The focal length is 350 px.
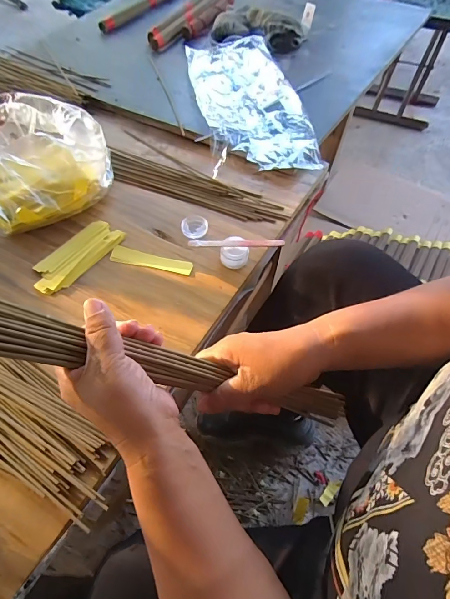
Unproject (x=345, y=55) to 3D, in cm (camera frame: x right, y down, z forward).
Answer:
(22.6, -46.2, 80.8)

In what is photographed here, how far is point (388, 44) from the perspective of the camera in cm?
83.1

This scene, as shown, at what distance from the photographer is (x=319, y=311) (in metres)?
0.438

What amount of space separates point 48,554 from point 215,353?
0.750 feet

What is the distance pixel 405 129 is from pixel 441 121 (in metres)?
0.161

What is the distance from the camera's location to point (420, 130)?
4.808 feet

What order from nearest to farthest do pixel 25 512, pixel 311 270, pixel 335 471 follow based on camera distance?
1. pixel 25 512
2. pixel 311 270
3. pixel 335 471

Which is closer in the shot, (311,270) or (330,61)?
(311,270)

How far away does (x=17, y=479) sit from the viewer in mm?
293

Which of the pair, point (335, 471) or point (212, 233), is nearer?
point (212, 233)

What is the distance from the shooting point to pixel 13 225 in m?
0.475

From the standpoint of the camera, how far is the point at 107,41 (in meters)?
0.847

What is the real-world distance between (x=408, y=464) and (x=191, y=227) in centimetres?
40.0

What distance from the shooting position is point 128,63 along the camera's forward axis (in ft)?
2.546

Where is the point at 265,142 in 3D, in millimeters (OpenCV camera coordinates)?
(57, -235, 607)

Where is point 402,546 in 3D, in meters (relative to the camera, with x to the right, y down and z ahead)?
(0.093, 0.132, 0.176)

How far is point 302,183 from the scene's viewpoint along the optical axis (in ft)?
1.946

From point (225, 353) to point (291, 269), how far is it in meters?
0.220

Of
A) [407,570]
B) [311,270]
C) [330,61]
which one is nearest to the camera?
[407,570]

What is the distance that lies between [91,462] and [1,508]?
0.089m

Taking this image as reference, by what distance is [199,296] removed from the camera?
17.72 inches

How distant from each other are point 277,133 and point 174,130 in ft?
0.575

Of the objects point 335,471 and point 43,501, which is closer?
point 43,501
